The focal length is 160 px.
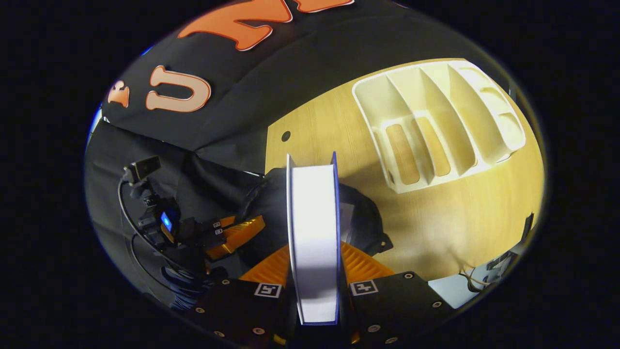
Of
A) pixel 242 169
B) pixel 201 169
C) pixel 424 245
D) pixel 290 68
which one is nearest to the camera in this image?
pixel 424 245

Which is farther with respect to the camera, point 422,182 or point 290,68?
point 290,68

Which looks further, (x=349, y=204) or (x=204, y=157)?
(x=204, y=157)

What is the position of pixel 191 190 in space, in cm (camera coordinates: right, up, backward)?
(-74.7, -8.3, -75.0)

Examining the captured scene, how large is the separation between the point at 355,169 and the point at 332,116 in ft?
0.835

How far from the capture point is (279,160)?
0.667 metres

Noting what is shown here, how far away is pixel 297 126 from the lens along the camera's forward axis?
63.8cm

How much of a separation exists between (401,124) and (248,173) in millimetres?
1022

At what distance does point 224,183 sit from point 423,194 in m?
1.049

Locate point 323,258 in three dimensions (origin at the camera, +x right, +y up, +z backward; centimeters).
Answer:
(1.0, -7.1, -10.6)

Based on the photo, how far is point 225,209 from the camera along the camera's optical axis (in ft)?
2.864

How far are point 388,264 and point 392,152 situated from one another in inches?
13.57

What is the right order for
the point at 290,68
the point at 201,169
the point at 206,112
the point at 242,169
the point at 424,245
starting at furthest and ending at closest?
the point at 242,169 > the point at 201,169 > the point at 206,112 > the point at 290,68 > the point at 424,245

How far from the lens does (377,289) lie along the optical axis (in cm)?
5.7

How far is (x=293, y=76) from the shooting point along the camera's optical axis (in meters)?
0.430

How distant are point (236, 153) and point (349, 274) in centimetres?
102.8

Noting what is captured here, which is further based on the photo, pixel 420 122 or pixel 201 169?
pixel 201 169

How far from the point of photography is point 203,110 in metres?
0.490

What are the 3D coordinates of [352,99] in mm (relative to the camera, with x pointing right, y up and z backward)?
(151, 326, -483)

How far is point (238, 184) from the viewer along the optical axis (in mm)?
986

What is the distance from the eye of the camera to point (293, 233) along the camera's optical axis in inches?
4.41

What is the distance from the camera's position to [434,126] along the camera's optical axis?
0.298 meters

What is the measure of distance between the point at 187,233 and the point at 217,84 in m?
0.527
